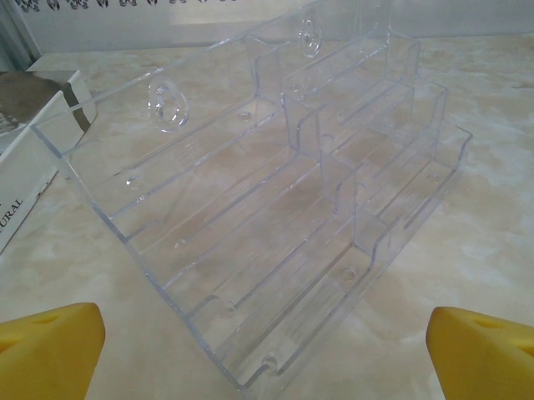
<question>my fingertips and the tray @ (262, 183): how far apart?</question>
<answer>14.0 centimeters</answer>
